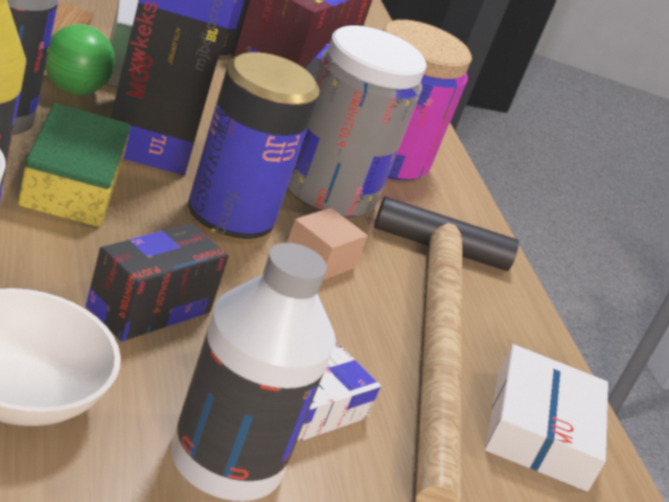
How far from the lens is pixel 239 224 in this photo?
0.846 m

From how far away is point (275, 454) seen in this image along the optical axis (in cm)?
63.6

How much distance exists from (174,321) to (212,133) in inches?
5.83

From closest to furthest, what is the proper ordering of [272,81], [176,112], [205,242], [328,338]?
[328,338], [205,242], [272,81], [176,112]

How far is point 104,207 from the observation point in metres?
0.809

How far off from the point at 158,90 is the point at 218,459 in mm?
339

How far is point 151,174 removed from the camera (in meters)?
0.899

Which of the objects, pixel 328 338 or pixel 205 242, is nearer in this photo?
pixel 328 338

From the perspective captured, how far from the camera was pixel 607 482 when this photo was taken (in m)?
0.762

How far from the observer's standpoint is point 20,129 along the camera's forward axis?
2.905 ft

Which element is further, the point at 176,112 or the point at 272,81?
the point at 176,112

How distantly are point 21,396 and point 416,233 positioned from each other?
0.370m

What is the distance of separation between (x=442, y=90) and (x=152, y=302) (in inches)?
13.84

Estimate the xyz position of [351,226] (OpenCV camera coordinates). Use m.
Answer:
(0.012, -0.018, 0.866)

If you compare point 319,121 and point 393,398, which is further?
point 319,121

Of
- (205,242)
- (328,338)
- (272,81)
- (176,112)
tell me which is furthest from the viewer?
(176,112)

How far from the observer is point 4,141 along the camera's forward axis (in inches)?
28.45

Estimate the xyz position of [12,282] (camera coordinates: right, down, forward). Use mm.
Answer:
(-202, 20, 740)

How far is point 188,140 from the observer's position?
895 mm

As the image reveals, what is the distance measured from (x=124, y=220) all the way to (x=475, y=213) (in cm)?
31.6

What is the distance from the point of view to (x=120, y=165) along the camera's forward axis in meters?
0.879

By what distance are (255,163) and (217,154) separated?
1.11 inches

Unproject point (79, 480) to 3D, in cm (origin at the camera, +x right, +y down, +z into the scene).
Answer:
(-13.4, 12.0, 62.3)
